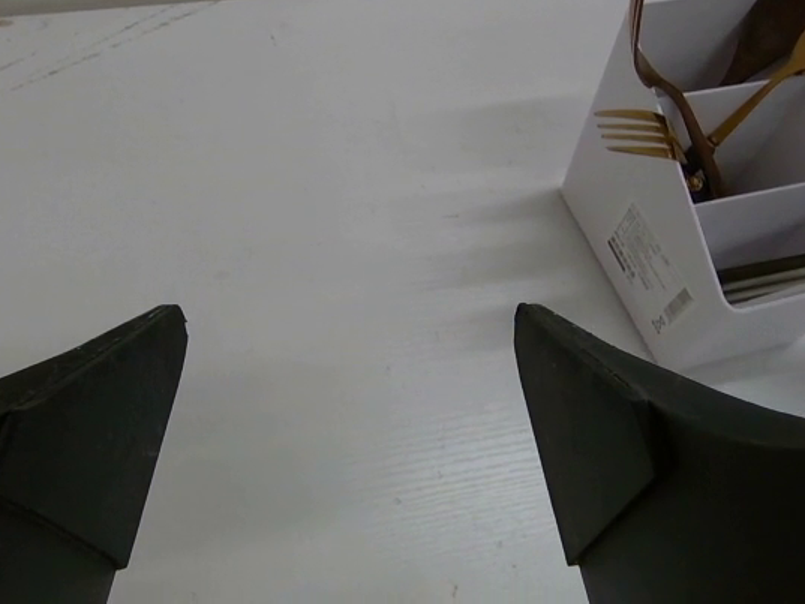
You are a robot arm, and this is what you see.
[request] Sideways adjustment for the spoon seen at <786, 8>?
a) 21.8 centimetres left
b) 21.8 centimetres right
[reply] b
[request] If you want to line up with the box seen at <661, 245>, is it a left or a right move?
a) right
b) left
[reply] a
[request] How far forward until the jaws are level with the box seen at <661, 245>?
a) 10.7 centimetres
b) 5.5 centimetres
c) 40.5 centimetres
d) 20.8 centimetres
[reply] a
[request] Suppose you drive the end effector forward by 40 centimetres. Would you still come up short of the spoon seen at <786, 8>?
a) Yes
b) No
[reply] b
